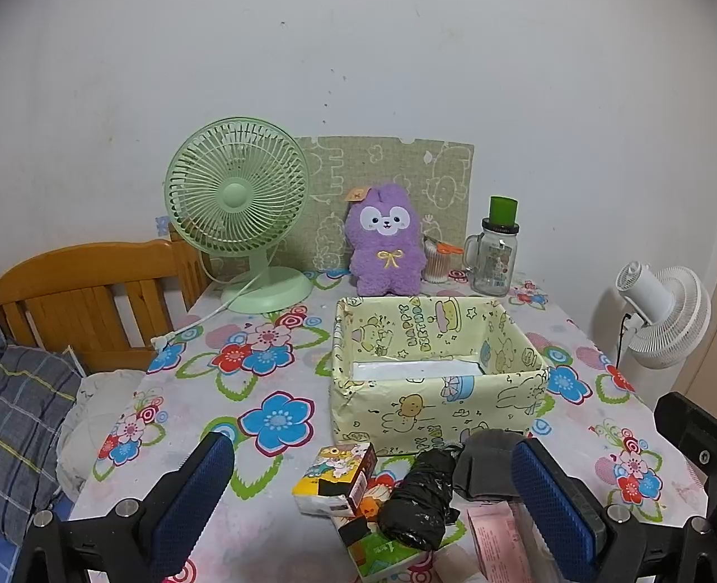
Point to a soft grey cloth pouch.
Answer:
[484,462]

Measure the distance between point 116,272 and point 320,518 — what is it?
73.3cm

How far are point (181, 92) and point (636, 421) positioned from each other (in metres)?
0.96

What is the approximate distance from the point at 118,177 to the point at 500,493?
2.900 feet

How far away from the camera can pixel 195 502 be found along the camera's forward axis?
0.240 ft

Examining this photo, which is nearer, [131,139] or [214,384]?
[214,384]

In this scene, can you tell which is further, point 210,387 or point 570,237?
point 570,237

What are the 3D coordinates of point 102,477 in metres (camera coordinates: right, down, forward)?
(-0.278, 0.184, 0.249)

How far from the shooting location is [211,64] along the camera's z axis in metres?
0.54

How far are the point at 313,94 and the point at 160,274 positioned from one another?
49.7cm

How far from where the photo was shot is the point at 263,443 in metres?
0.32

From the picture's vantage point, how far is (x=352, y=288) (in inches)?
25.97

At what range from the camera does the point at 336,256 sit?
28.90 inches

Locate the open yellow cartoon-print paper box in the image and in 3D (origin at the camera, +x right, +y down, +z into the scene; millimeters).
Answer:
(436, 362), at (100, 89, 425)

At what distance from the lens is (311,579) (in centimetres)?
19.0

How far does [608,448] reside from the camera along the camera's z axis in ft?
0.93

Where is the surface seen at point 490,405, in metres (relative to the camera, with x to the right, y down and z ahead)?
(0.117, 0.099, 0.278)

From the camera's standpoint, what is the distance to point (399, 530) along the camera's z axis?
18.9 cm

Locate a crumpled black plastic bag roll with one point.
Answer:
(420,507)

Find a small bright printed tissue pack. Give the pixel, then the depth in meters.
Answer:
(336,479), 0.239 meters

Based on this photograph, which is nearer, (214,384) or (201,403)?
(201,403)
